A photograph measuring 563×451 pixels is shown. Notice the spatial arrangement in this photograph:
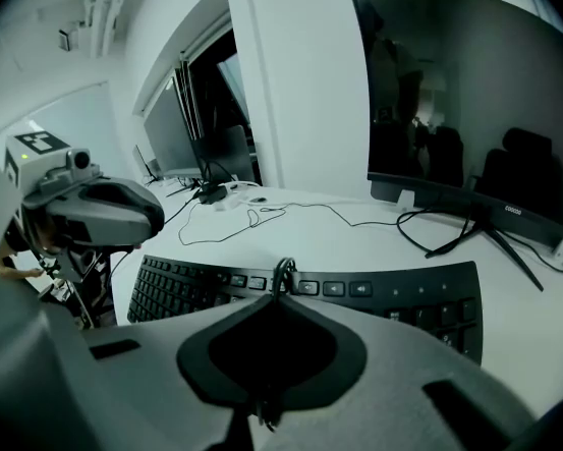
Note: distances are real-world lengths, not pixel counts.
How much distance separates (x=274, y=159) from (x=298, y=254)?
1.482ft

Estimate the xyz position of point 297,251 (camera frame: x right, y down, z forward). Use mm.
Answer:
(32, 52, 295)

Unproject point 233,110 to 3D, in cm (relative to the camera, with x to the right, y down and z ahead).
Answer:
(-44.3, -108.1, 118.7)

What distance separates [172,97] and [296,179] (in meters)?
0.556

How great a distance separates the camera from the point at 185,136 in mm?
428

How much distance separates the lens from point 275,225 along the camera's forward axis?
38.1cm

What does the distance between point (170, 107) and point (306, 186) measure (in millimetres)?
607

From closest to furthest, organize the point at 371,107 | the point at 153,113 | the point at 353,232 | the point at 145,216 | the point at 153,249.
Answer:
the point at 145,216 → the point at 371,107 → the point at 353,232 → the point at 153,249 → the point at 153,113

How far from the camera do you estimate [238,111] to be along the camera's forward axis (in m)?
1.199

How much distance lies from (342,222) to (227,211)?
35.3 cm

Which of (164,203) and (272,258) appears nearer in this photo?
(272,258)

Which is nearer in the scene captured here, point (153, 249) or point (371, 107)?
point (371, 107)

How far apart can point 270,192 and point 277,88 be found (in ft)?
1.286

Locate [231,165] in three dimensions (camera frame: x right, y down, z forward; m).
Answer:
(-0.223, -0.269, 0.637)

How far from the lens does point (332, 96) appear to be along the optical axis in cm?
37.0

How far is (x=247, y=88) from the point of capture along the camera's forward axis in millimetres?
463

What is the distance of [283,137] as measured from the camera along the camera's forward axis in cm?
53.7

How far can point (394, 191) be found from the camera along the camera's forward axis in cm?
33.7

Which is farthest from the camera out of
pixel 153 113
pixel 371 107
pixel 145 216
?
pixel 153 113

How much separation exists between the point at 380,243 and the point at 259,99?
0.618 metres

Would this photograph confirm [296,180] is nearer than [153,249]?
No

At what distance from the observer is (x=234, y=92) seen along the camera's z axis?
42.21 inches

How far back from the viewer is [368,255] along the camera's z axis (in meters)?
0.258
